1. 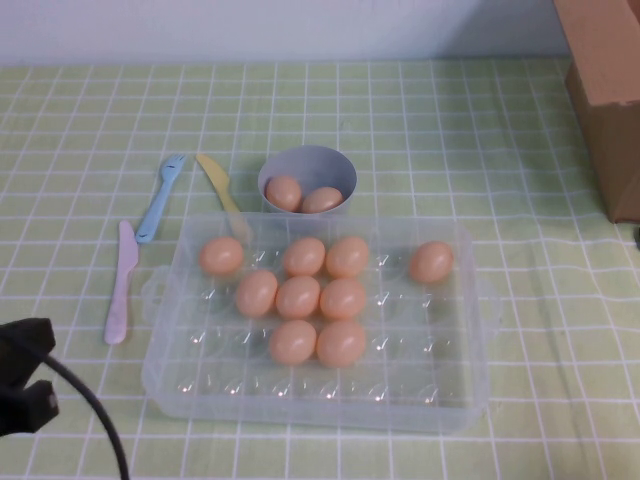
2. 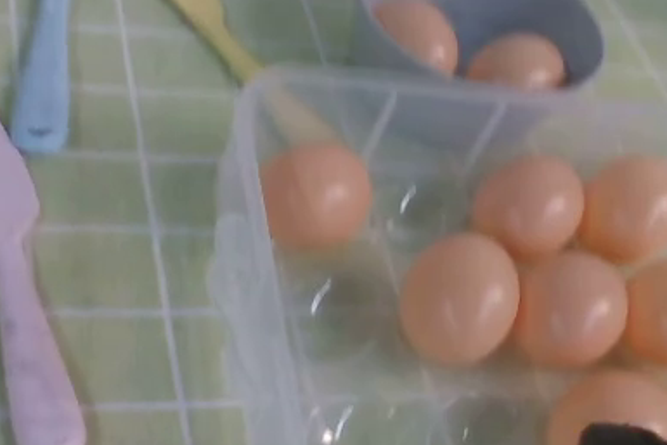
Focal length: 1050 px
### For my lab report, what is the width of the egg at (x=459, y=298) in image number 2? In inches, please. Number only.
1.6

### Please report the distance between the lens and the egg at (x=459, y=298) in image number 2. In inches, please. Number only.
14.3

